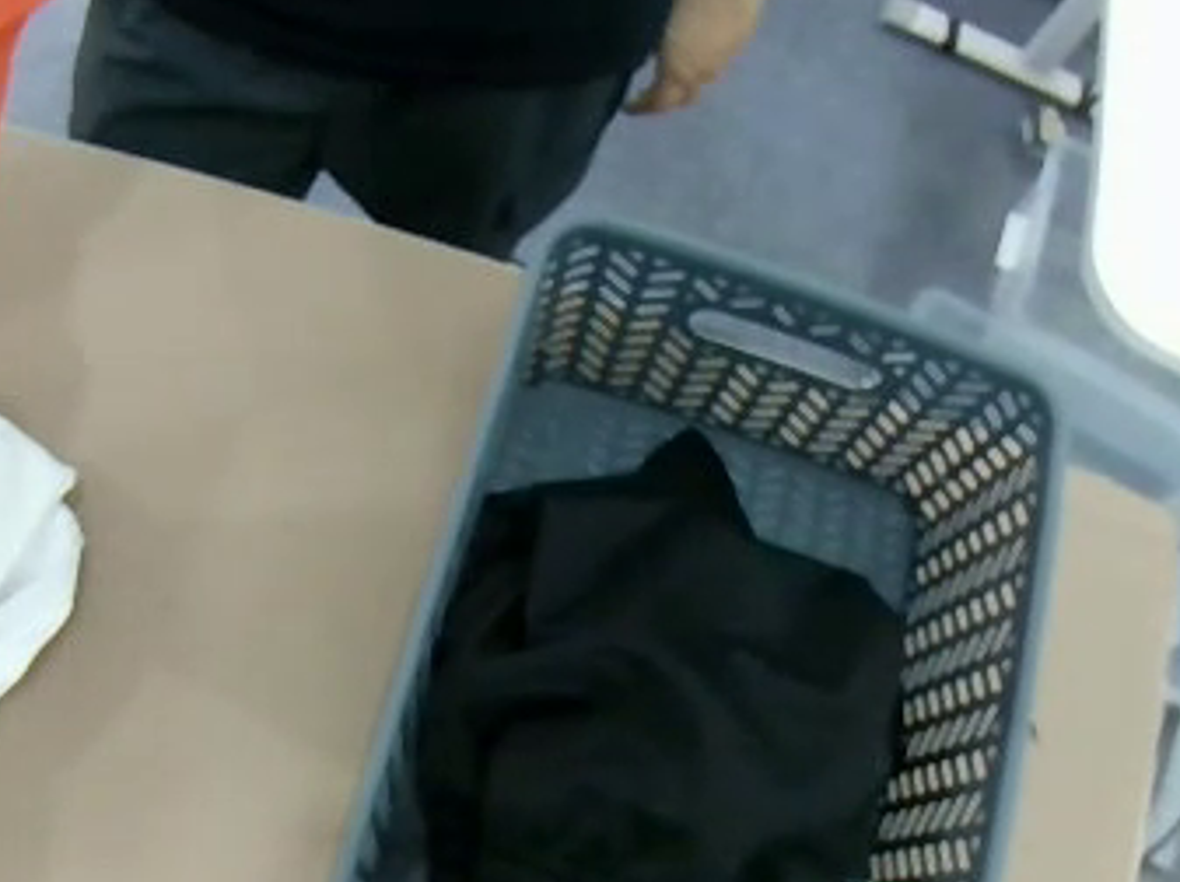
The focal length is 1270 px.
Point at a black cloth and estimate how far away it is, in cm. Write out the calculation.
Position in the image: (660, 701)
Opposite edges: (433, 670), (887, 776)
Span in pixels = √((887 - 433)² + (776 - 670)²) = 466 px
True span ≈ 16.0 cm
Depth = focal length · true span / span in pixels = 1270 · 16.0 / 466 = 43.6 cm
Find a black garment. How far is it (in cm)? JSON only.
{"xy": [456, 166], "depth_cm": 83.4}
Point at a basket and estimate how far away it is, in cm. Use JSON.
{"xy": [887, 449], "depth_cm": 55.7}
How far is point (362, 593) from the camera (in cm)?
54.4
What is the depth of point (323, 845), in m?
0.514
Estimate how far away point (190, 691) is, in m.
0.522
